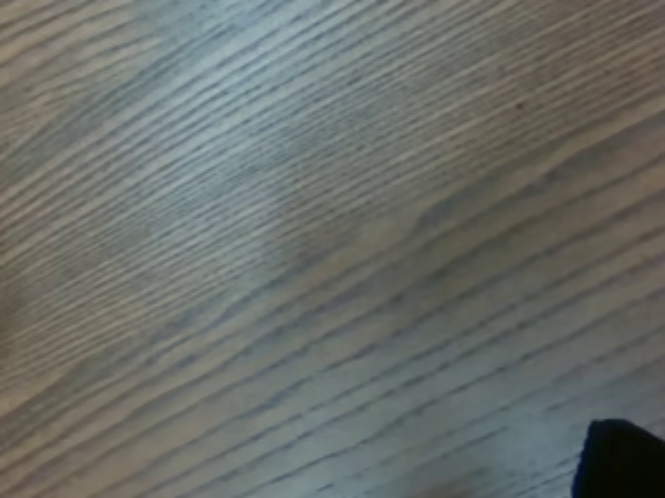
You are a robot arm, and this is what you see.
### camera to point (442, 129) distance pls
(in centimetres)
26.2 cm.

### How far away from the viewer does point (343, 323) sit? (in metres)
0.277 m.

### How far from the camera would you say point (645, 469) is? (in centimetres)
8.9 cm.

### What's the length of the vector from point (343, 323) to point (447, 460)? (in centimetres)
6.4 cm.

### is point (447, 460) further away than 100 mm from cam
Yes.

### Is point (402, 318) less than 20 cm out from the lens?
No.

